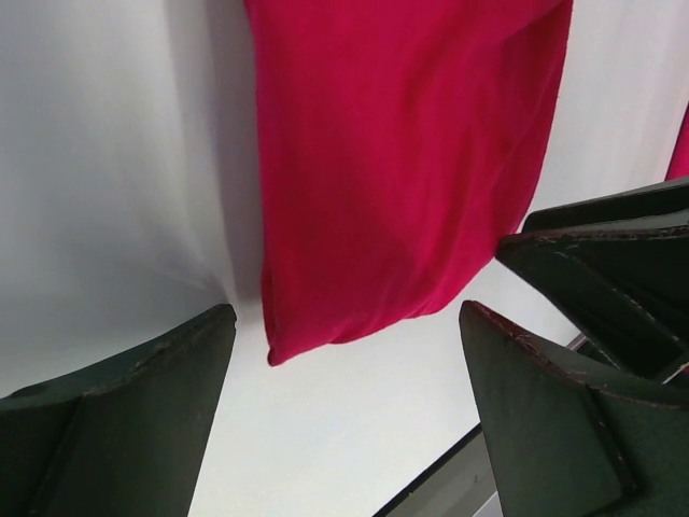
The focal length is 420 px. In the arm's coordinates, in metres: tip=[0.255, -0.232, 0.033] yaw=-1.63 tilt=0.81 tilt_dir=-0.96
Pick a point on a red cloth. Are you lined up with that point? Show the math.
Red cloth: pixel (405, 110)
Where the gripper would land if lowered straight down: (343, 307)
Gap right in the image ≈ 0.033 m
Gap up in the image ≈ 0.065 m
Image right, in the arm's axes = (cos(yaw), sin(yaw)) = (cos(-1.63), sin(-1.63)) = (-0.059, -0.998)
Image up, in the arm's axes = (-sin(yaw), cos(yaw)) = (0.998, -0.059)
Move = gap right · image right + gap up · image up = 0.033 · (-0.059, -0.998) + 0.065 · (0.998, -0.059) = (0.063, -0.037) m
Target = tip + move = (0.255, -0.232) + (0.063, -0.037) = (0.318, -0.269) m
Length of the move = √(0.063² + (-0.037)²) = 0.073 m
Lined up (within 0.02 m)? 0.073 ≥ 0.02, so no
